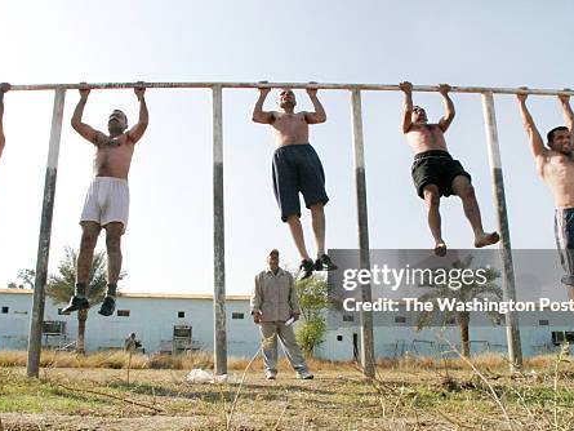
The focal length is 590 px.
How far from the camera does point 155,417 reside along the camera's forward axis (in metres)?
3.96

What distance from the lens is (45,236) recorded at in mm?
7118

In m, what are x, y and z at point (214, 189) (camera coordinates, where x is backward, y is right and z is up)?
(-7.48, -0.92, 0.34)

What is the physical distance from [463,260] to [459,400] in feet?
41.4

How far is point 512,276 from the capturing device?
751cm

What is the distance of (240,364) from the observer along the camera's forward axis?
40.3 feet

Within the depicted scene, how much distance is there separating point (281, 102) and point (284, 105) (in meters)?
0.06

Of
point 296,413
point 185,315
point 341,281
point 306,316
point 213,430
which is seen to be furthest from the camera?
point 185,315

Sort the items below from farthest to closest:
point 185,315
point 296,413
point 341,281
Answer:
point 185,315, point 341,281, point 296,413

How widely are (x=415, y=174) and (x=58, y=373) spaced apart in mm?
5098

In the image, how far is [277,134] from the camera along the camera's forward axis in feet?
25.0

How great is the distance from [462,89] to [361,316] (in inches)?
135

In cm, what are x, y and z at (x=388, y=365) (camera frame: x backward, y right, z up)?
(-1092, 186, -275)

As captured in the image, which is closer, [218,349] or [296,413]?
[296,413]

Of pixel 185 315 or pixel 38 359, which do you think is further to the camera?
pixel 185 315

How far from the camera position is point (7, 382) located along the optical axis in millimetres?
5739

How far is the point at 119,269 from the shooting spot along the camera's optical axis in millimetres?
6968

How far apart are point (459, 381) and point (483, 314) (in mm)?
26231

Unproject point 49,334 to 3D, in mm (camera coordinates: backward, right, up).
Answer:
(-31684, -12982, -6528)

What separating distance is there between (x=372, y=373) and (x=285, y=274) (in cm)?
172

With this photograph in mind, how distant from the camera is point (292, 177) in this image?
735 centimetres

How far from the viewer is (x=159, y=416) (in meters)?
4.04

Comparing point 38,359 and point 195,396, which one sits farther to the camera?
point 38,359
